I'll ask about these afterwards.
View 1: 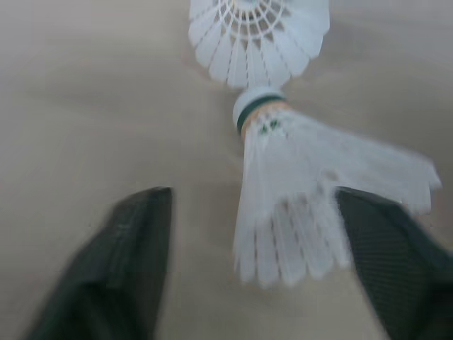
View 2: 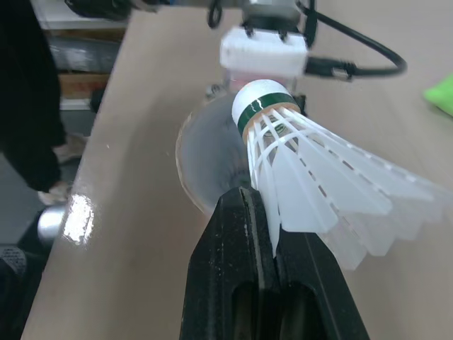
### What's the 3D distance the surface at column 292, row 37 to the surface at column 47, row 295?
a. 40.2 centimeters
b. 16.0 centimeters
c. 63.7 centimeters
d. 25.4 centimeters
d. 25.4 centimeters

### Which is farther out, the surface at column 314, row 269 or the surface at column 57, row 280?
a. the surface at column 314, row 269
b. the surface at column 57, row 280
b. the surface at column 57, row 280

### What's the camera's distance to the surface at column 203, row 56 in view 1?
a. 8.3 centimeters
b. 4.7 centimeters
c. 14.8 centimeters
c. 14.8 centimeters

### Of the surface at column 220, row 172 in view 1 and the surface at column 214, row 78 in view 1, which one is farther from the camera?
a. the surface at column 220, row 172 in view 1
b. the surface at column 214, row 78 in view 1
b. the surface at column 214, row 78 in view 1

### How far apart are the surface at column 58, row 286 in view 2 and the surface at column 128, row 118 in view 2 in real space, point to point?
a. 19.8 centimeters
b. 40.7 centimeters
a. 19.8 centimeters

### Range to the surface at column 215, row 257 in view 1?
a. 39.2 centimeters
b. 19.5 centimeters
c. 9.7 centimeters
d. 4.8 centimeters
c. 9.7 centimeters

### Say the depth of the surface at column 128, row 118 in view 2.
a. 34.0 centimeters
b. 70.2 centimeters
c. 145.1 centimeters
a. 34.0 centimeters

